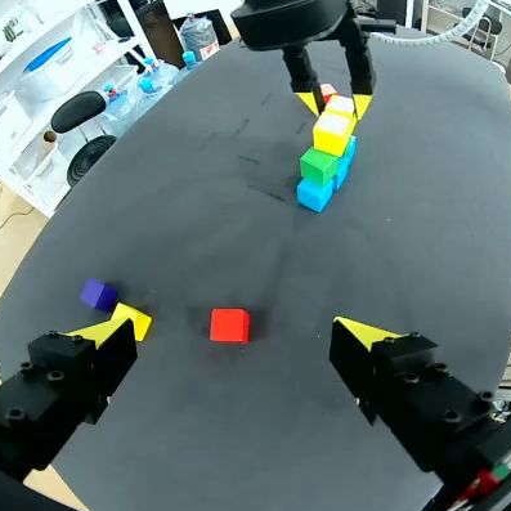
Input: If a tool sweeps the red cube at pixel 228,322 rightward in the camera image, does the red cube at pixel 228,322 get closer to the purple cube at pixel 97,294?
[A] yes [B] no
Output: B
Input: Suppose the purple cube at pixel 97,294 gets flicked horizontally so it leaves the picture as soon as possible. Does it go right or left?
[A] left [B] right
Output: A
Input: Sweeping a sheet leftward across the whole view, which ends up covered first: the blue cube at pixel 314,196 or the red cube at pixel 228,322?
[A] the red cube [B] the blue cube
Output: B
